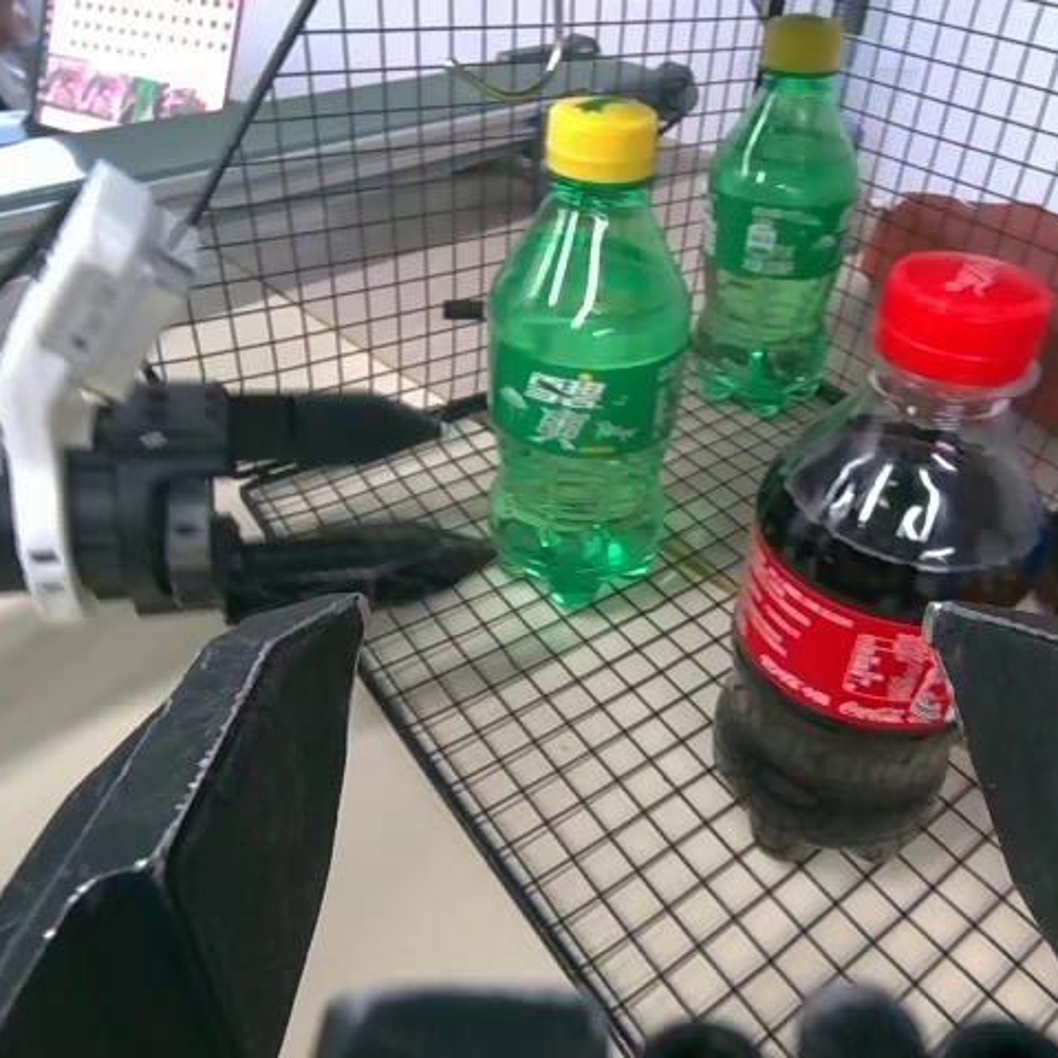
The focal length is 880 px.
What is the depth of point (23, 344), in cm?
20.2
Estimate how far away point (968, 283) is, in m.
0.168
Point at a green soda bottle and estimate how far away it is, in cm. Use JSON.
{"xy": [785, 166], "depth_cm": 36.3}
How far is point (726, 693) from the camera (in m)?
0.240
